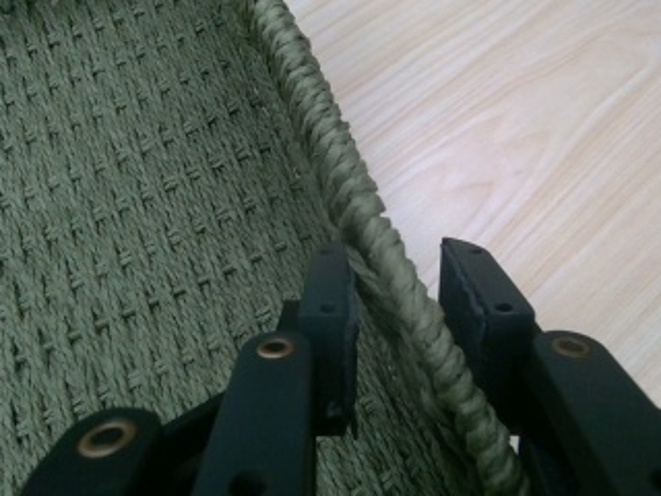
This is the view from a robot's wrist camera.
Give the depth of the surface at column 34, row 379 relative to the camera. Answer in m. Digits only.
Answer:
0.176
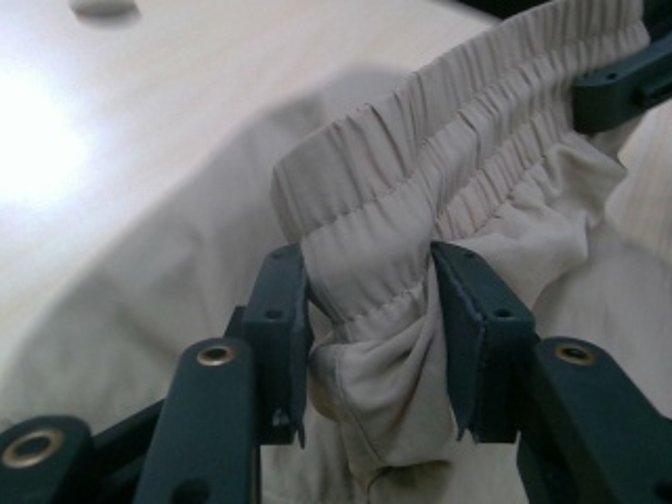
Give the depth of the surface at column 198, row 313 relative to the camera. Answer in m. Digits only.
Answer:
0.207
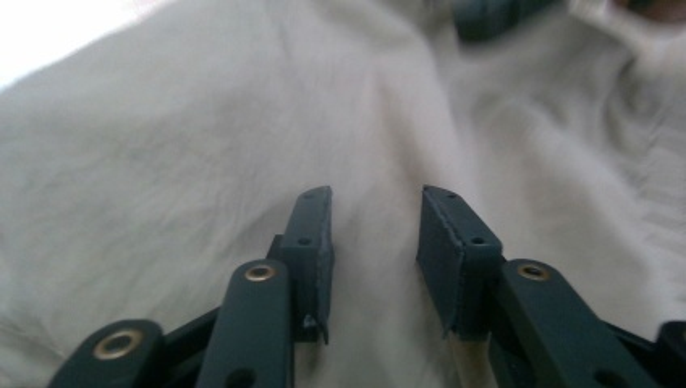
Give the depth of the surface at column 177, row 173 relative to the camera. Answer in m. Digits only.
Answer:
0.100
